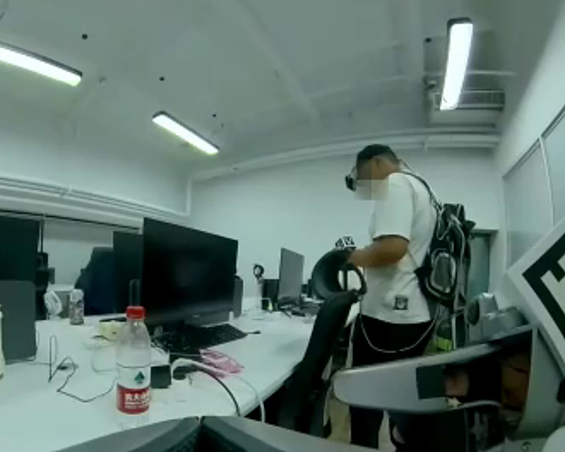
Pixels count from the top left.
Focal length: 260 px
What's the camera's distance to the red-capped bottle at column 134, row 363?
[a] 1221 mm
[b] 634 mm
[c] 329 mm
c

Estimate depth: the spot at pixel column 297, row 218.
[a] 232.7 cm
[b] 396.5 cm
b

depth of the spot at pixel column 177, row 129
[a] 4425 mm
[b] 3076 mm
b

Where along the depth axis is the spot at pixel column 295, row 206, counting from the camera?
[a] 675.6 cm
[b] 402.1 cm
b

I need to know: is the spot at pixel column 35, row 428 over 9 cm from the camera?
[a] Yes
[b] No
a

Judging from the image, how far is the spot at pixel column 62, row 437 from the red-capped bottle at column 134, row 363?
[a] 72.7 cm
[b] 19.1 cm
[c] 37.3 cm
b

